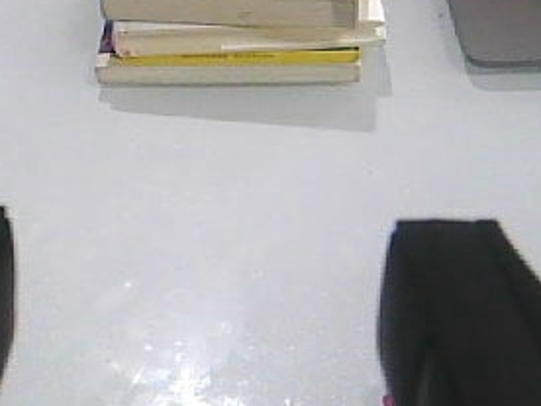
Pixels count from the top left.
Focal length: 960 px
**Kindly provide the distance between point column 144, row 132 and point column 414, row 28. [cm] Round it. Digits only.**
18

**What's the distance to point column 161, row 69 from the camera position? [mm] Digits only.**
546

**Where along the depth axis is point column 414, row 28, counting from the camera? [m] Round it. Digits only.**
0.59

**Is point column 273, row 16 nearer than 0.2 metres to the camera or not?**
No

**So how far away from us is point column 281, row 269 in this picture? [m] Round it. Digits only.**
0.47

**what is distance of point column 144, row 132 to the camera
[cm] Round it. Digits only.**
53

